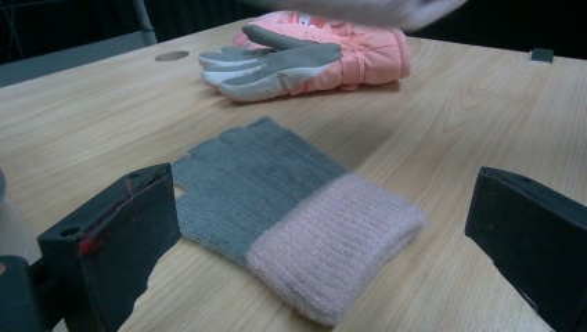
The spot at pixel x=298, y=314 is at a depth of 13 cm.
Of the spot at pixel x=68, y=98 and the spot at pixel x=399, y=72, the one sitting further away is the spot at pixel x=68, y=98.
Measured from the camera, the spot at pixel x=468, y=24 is 44 cm away.
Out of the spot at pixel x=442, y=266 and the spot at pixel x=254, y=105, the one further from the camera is the spot at pixel x=254, y=105.
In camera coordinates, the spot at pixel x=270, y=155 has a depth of 21 cm.
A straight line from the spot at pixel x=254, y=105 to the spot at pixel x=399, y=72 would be 14 cm long.
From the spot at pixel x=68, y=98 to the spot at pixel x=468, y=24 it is 54 cm.
